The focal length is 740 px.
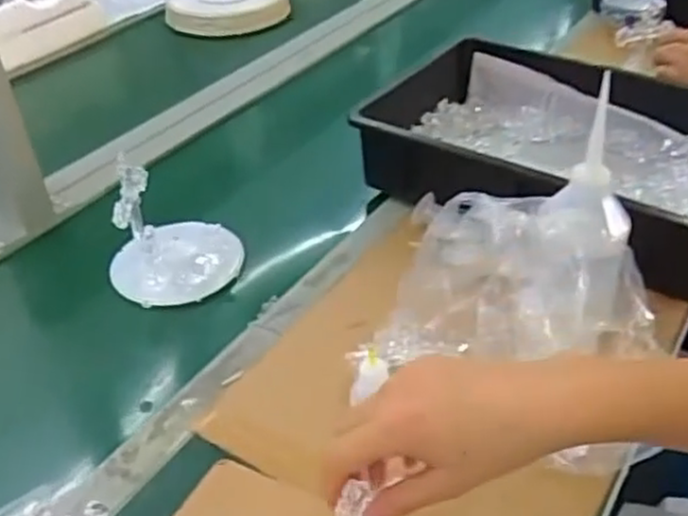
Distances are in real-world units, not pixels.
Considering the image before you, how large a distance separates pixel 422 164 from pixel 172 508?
0.401 m

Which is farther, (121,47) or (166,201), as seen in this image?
(121,47)

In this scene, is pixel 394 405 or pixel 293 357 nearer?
pixel 394 405

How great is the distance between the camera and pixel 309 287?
0.714 meters

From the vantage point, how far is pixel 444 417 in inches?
14.28

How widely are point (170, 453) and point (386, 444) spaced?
0.853 ft

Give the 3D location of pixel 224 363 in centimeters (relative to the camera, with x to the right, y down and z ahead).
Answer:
(-10.1, 8.9, 63.1)

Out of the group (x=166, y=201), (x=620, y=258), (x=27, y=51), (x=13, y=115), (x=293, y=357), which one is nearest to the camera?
(x=620, y=258)

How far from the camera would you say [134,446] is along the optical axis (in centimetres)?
57.5

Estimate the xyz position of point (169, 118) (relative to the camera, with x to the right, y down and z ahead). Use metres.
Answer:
(-0.241, -0.193, 1.039)

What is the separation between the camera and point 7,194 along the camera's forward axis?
31.44 inches

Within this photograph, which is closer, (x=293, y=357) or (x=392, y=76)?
(x=293, y=357)

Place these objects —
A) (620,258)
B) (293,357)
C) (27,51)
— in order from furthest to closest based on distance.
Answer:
1. (27,51)
2. (293,357)
3. (620,258)

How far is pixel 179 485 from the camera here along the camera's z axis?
1.781 ft

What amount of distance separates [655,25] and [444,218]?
1.801ft

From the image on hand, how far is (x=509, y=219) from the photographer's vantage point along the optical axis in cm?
55.2

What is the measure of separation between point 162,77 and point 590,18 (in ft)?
2.526

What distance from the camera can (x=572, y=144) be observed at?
34.73 inches

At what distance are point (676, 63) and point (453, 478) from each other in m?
0.701

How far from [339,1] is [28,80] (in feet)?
3.120

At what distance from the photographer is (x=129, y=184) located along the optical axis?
705mm

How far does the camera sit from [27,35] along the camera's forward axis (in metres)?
1.189

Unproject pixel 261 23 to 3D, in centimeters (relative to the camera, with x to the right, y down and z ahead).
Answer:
(-14.1, -40.2, 128.0)
